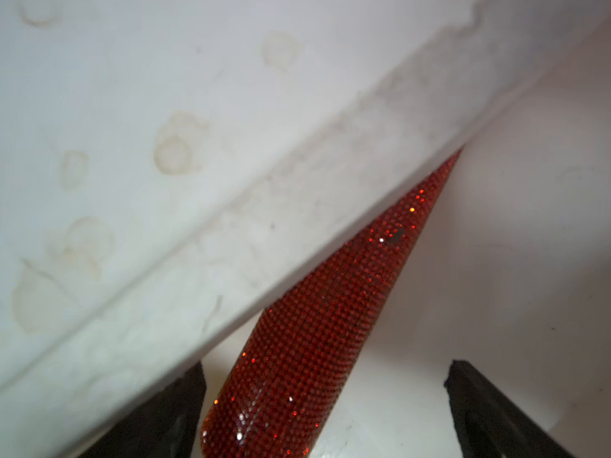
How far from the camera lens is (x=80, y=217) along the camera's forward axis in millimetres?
66

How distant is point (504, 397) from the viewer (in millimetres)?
73

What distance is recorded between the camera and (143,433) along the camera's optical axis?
0.226 feet

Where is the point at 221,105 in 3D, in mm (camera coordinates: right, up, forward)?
(-18, 25, 62)

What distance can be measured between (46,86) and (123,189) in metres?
0.03

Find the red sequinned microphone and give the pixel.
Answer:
(309, 364)

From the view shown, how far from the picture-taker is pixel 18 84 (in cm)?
7.2

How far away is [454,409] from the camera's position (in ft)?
0.29

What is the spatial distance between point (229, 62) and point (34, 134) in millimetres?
50

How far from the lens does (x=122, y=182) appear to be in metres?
0.06

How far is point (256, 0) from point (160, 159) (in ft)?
0.13

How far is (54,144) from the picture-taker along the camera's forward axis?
68 millimetres

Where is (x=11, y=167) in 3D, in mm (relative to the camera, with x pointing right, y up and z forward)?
(-69, 14, 71)

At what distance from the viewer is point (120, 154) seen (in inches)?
2.54

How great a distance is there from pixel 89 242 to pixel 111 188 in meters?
0.01
